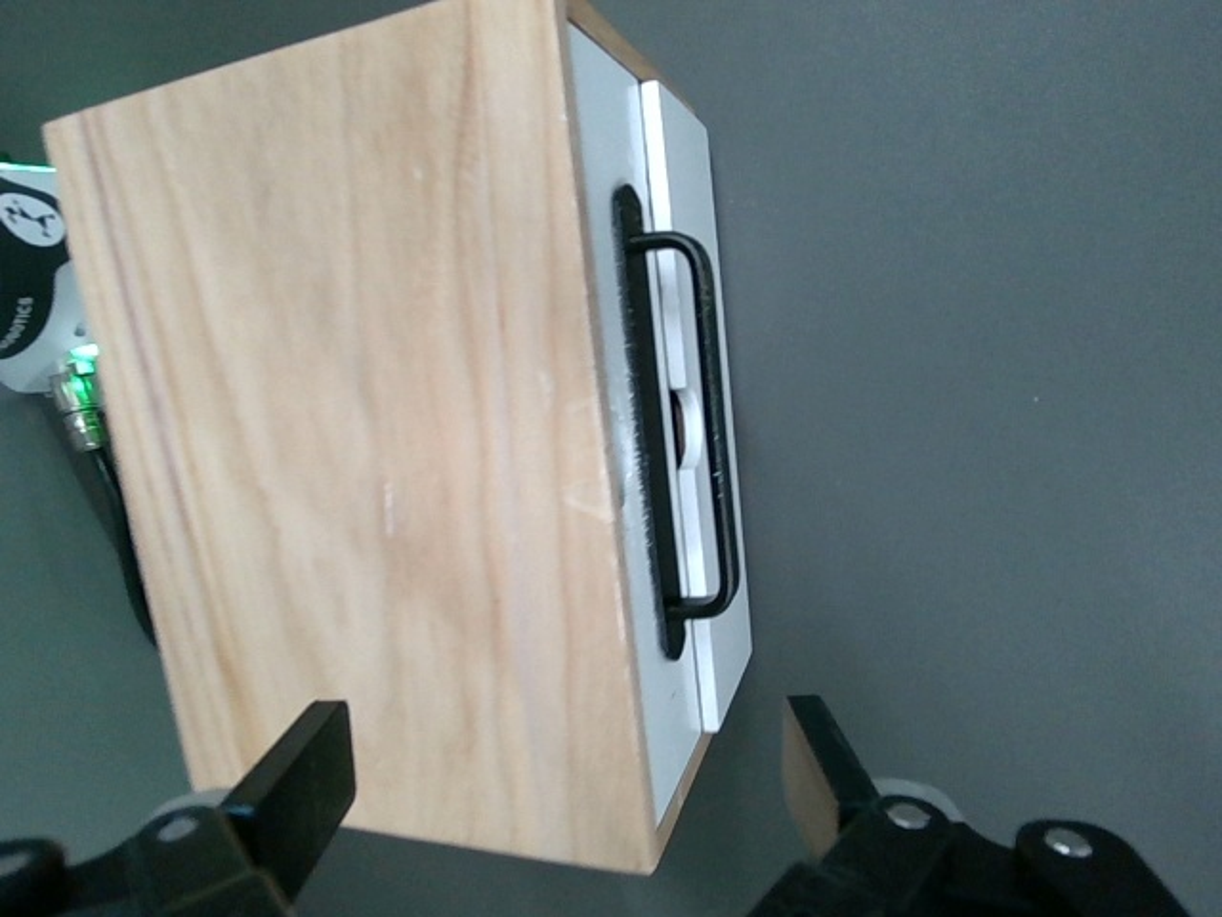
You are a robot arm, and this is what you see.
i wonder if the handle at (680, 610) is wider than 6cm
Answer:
no
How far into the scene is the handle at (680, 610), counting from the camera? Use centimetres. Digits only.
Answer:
32.8
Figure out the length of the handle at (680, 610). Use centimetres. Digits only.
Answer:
16.5
